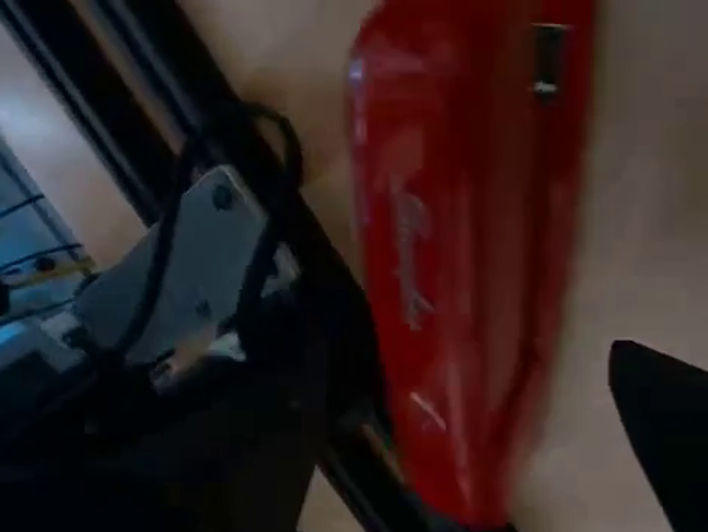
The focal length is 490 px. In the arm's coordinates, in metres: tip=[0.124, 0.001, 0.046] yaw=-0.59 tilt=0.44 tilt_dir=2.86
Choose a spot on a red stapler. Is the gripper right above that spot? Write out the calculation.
Red stapler: pixel (460, 256)
Where the gripper would land: (535, 254)
Error right in the image ≈ -0.007 m
Error up in the image ≈ 0.021 m
Image right, in the arm's axes = (cos(yaw), sin(yaw)) = (cos(-0.59), sin(-0.59)) = (0.831, -0.556)
Image up, in the arm's axes = (-sin(yaw), cos(yaw)) = (0.556, 0.831)
Move = error right × image right + error up × image up = -0.007 × (0.831, -0.556) + 0.021 × (0.556, 0.831) = (0.006, 0.021) m
Target = tip + move = (0.124, 0.001) + (0.006, 0.021) = (0.130, 0.022) m
Length of the move = √(0.006² + 0.021²) = 0.022 m
Lined up (within 0.02 m)? 0.022 ≥ 0.02, so no
